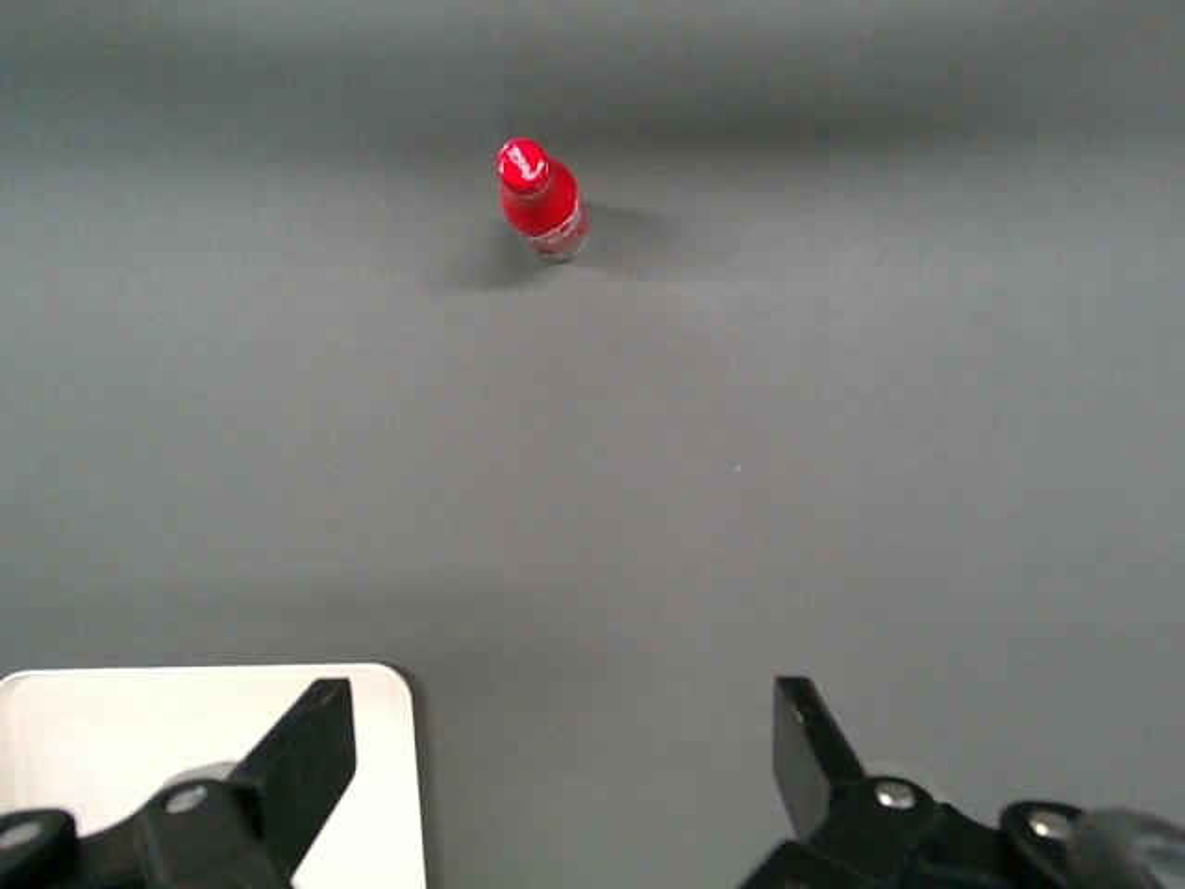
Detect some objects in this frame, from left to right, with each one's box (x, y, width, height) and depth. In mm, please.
white tray: [0, 663, 426, 226], 619 mm
red bottle: [498, 139, 91, 122], 437 mm

